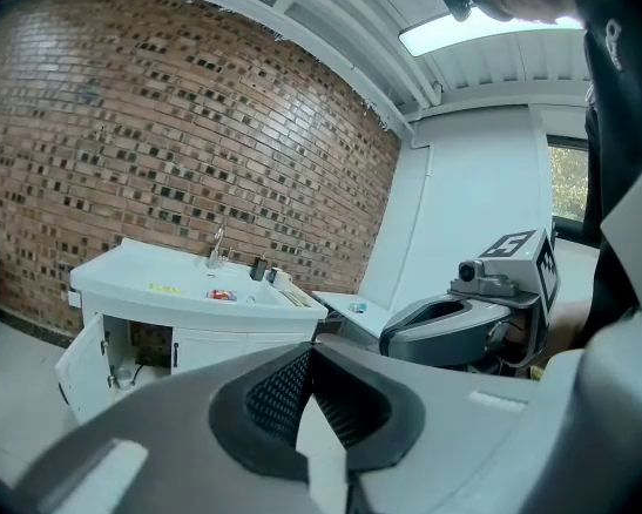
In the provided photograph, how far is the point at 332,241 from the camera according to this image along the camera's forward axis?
4.715ft

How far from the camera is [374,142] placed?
4.813 feet

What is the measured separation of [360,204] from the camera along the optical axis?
60.33 inches

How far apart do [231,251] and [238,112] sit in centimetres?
83.8

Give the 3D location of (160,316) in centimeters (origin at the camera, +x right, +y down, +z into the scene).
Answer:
(-54.5, 20.0, 45.4)

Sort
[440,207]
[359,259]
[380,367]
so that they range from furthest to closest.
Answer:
1. [359,259]
2. [440,207]
3. [380,367]

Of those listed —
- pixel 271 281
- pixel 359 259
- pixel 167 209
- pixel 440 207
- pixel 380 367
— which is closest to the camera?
pixel 380 367

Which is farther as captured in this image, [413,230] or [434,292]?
[413,230]

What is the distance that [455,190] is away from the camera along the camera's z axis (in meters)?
1.230

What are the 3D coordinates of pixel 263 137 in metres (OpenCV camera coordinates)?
(-0.342, -0.727, 0.929)

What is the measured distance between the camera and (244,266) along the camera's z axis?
104.8cm

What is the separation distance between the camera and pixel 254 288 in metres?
0.974

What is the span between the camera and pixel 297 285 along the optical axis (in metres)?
1.333

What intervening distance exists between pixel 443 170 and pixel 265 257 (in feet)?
5.444

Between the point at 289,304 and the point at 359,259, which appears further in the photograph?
the point at 359,259

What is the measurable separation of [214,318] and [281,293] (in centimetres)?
41.6

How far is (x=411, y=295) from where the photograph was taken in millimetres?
1380

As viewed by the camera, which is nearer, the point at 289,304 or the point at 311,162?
the point at 289,304

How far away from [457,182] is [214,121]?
1.791 m

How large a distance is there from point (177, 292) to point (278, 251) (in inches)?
25.98

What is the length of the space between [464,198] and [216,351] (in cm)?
187.5

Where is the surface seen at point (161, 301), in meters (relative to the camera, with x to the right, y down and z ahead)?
(-0.491, 0.135, 0.421)

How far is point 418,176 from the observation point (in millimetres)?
1510
